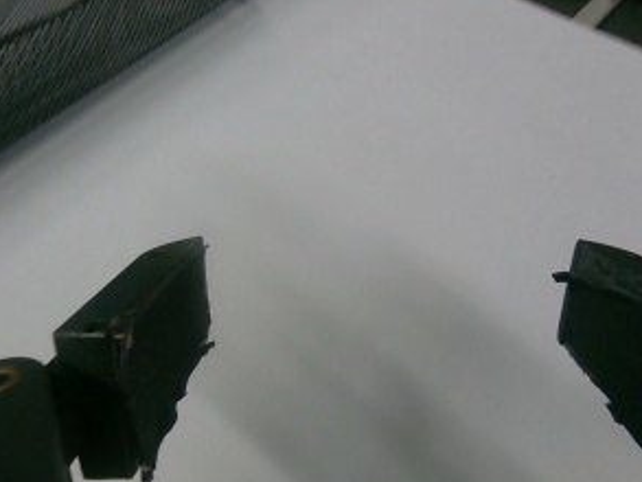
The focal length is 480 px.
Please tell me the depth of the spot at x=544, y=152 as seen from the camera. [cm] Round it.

27 centimeters

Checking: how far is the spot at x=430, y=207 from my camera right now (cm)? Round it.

25 centimeters

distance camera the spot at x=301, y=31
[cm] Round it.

32 centimeters

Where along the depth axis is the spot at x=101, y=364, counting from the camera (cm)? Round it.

7 centimeters

